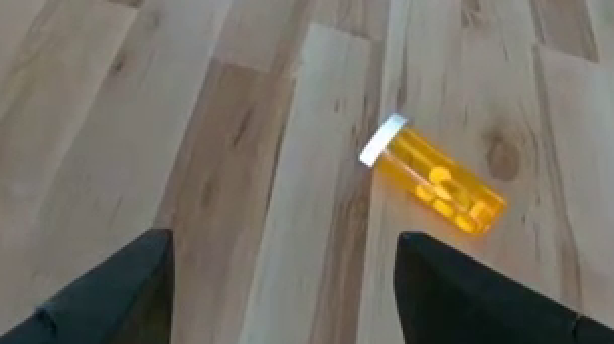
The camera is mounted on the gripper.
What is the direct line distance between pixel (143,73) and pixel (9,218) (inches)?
Around 3.9 inches.
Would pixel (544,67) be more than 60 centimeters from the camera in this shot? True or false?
False.
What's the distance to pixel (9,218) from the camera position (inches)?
Around 9.6 inches.
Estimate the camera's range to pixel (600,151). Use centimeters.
Around 36.4 centimeters.
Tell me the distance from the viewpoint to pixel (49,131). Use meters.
Around 0.272 meters.
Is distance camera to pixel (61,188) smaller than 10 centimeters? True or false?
False.
